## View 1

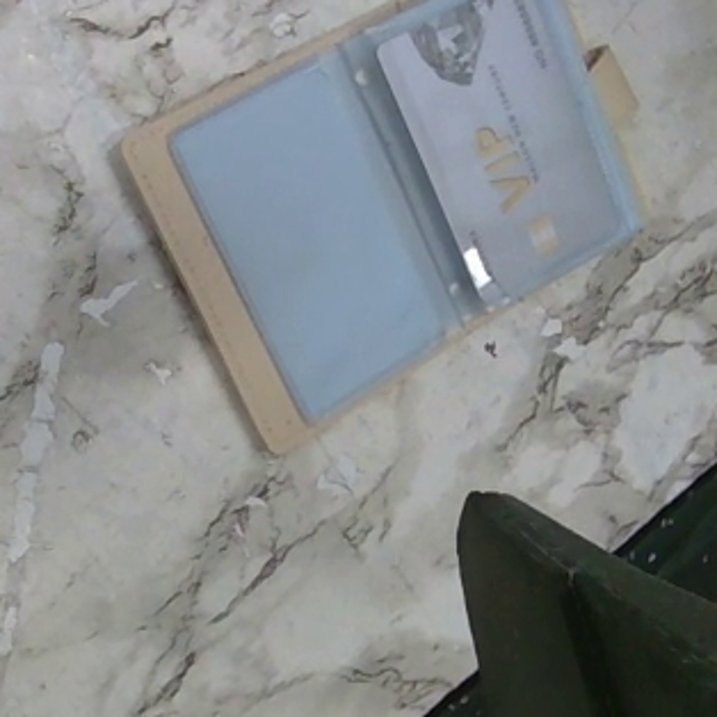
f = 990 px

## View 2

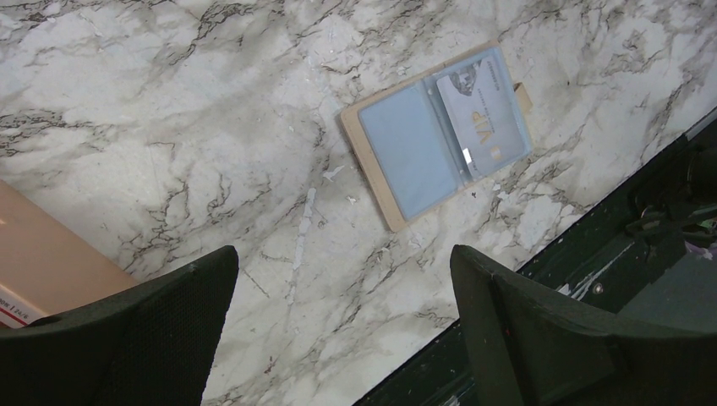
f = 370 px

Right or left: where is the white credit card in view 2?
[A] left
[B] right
[B]
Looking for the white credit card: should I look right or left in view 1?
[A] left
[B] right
[B]
